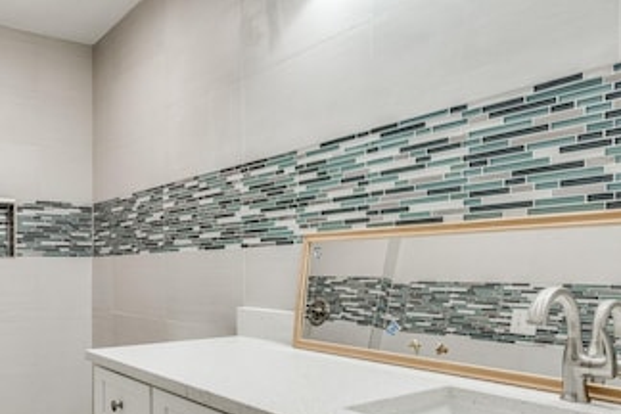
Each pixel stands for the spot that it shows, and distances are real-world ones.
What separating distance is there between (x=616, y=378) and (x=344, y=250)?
768mm

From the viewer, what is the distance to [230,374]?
1.29 metres

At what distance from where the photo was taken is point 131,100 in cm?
284

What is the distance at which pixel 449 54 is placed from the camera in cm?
147

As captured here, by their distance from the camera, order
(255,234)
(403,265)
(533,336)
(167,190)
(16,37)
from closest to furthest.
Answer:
(533,336)
(403,265)
(255,234)
(167,190)
(16,37)

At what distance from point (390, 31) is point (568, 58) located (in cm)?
51

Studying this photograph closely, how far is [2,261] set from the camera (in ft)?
9.24

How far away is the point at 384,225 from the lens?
1.58 metres

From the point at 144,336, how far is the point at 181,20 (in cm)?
143

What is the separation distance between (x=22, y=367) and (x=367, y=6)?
8.05 feet

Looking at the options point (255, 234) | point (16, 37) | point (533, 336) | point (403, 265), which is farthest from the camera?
point (16, 37)

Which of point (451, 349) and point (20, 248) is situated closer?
point (451, 349)

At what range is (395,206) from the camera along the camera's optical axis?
61.3 inches

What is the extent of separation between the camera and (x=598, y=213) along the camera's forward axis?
118cm

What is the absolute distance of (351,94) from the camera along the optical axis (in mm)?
1703

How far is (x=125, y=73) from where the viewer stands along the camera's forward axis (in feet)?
9.53

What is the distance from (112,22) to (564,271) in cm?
259

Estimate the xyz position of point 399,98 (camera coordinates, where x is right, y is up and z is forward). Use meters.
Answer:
(0.23, 0.28, 1.58)

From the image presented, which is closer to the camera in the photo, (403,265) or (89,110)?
(403,265)

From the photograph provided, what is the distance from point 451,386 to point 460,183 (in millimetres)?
477

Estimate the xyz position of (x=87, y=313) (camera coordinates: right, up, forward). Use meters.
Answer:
(-1.27, -0.60, 3.08)

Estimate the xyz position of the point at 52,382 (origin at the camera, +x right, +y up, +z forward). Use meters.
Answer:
(-1.40, -0.95, 2.91)

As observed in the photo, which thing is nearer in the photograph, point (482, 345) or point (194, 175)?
point (482, 345)
